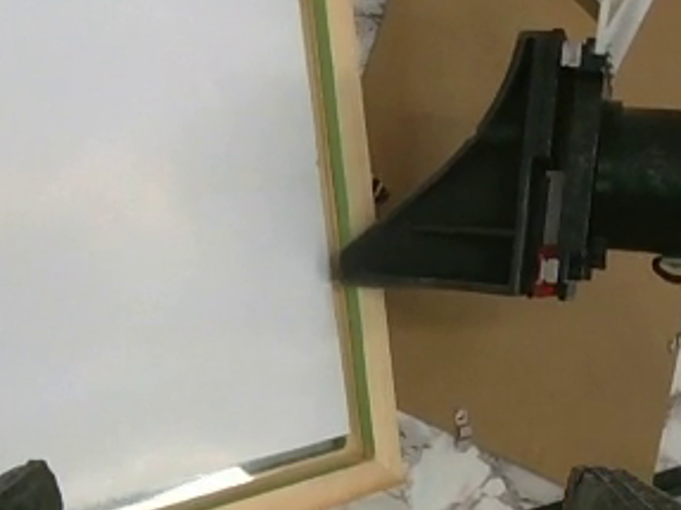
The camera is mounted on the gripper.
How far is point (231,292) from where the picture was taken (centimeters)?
38.6
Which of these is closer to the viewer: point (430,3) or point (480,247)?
point (480,247)
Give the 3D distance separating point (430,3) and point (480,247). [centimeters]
15.8
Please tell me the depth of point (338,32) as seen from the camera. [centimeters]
41.8
